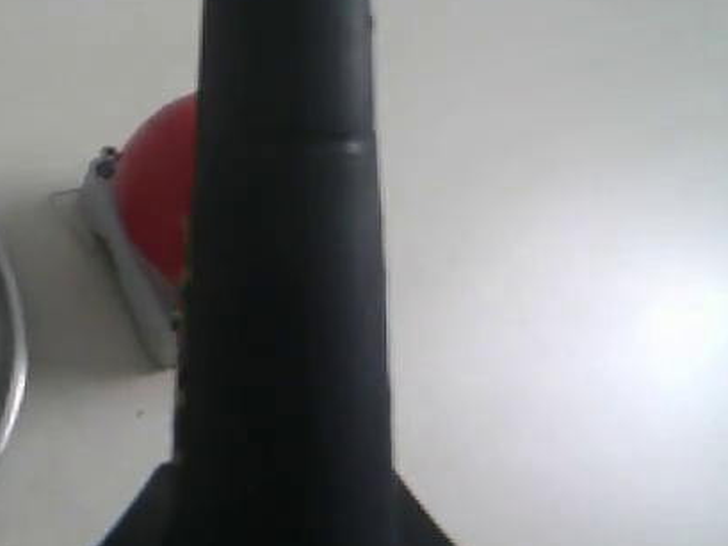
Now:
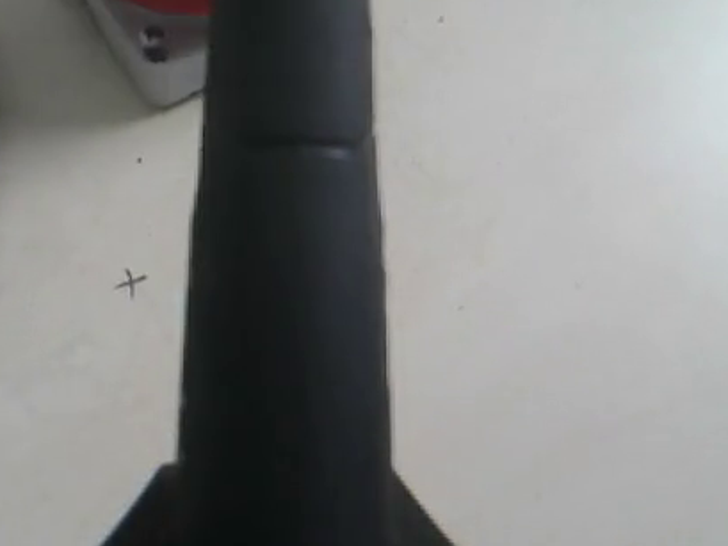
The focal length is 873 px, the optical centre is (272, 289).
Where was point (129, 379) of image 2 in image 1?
out of view
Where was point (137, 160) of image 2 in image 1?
[141, 415]
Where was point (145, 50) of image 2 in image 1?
[176, 327]
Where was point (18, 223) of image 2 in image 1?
[29, 463]
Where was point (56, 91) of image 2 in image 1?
[74, 338]
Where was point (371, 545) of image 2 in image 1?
on the gripper
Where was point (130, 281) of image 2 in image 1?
hidden
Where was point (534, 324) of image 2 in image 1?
out of view
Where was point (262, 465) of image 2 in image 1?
on the gripper
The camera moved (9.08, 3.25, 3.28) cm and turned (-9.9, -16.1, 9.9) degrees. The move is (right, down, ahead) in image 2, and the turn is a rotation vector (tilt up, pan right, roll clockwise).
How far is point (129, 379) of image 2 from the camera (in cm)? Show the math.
Same point in image 1: out of view, so can't triangulate
Depth ≈ 26.2 cm
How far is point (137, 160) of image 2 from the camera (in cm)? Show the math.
Same point in image 1: (141, 415)
Lens distortion: small
Without the rotation = (141, 415) rotated by (9.9, 16.1, -9.9) degrees = (398, 262)
Parallax in x = 398 − 137 = 261 px
Pixels from centre = 398 − 272 = 126 px
Depth = (focal length × move right − pixels from centre × move ahead) / parallax = (873 × 9.08 − 126 × 3.28) / 261 = (7926.84 − 413.28) / 261 = 7513.56 / 261 = 28.8 cm
